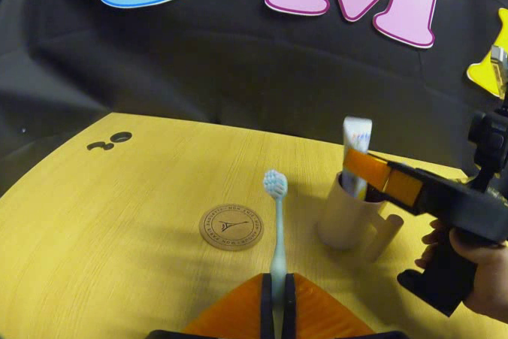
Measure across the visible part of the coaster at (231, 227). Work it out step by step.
Actual size ≈ 9.2 cm
Edges: (198, 227), (264, 227)
Size in pixels = 264 − 198 = 66 px
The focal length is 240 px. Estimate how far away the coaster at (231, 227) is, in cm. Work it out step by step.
Depth = focal length × actual size ÷ size in pixels = 240 × 9.2 ÷ 66 = 33.5 cm
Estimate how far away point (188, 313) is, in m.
0.200
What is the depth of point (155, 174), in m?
0.387
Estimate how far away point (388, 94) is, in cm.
48.6
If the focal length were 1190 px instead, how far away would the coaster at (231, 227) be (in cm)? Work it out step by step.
Depth = focal length × actual size ÷ size in pixels = 1190 × 9.2 ÷ 66 = 165.9 cm
